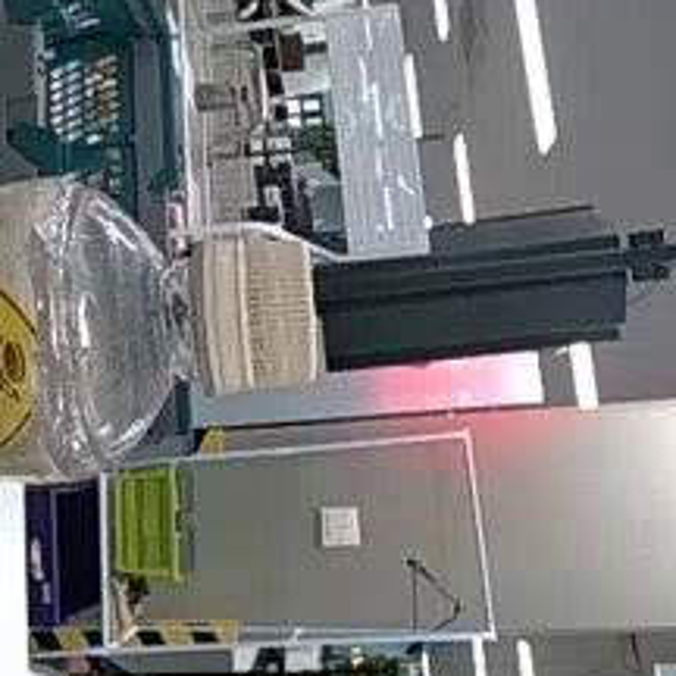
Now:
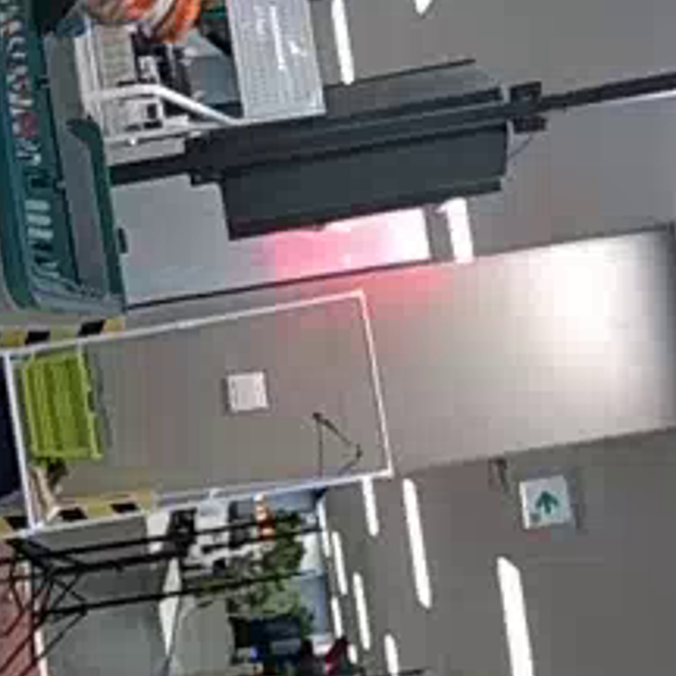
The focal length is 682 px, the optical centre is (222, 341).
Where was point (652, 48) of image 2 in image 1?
out of view
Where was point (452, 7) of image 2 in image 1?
[577, 151]
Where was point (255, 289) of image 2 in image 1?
[357, 420]
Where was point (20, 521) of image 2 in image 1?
[97, 637]
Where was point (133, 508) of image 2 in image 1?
[212, 639]
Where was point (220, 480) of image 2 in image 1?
[305, 620]
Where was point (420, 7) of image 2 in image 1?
[543, 149]
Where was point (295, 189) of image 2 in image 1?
[398, 326]
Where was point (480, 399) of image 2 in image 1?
[601, 562]
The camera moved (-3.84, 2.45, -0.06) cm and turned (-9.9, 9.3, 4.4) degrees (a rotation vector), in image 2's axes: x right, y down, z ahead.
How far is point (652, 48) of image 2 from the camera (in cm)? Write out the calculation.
In image 1: out of view, so can't triangulate
Depth by eye ≈ 238.3 cm
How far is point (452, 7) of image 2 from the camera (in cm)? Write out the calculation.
In image 1: (577, 151)
Lens distortion: small
Without the rotation = (577, 151) rotated by (9.9, -9.3, -4.4) degrees = (445, 11)
Shift in x = 445 - 452 = -7 px, too small to triangulate
Depth by eye ≈ 405.6 cm
